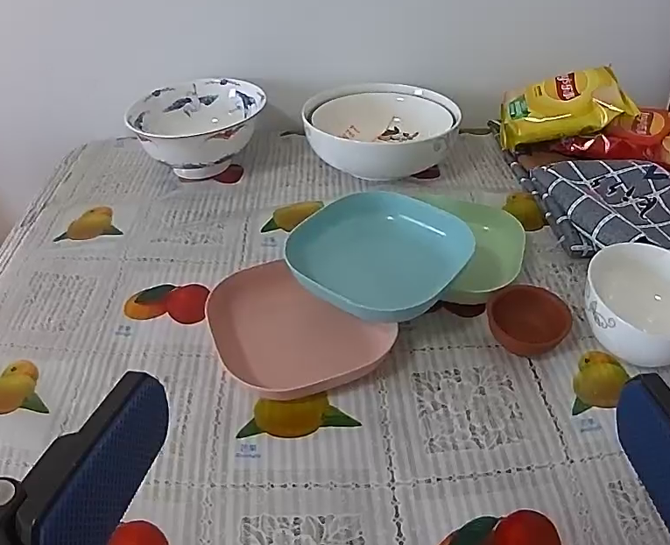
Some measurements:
(1) Distance of the blue square plate near (378, 251) from the lens?
A: 98.4 cm
B: 47.0 cm
C: 22.5 cm
Solution: B
(2) Can you measure the fruit-print tablecloth near (315, 544) to the plain white bowl near (651, 304)?
A: 34.1 cm
B: 53.4 cm
Solution: A
(3) Need depth of the folded checked cloth near (652, 209) from the camera.
A: 52.5 cm
B: 93.7 cm
Solution: A
(4) Between the pink plate near (299, 339) and the blue square plate near (378, 251), how far is it?
A: 15.5 cm
B: 10.4 cm
Solution: B
(5) Would you say the plain white bowl near (651, 304) lies more than 90 cm from where the camera is?
A: No
B: Yes
Solution: A
